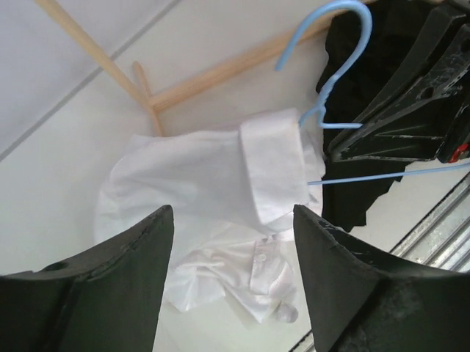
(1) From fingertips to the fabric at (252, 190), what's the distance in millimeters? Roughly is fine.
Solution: 94 mm.
